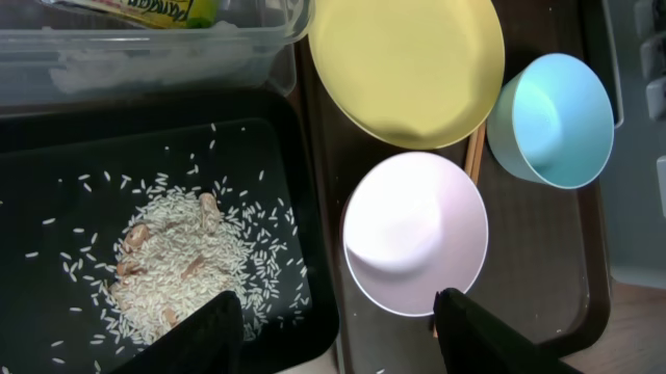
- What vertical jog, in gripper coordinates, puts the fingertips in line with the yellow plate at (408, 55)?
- 46 millimeters up
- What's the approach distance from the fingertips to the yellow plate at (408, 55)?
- approx. 252 millimeters
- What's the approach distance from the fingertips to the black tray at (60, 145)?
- approx. 139 millimeters
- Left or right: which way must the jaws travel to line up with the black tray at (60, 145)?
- left
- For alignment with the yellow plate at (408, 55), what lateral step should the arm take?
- 65 millimeters right
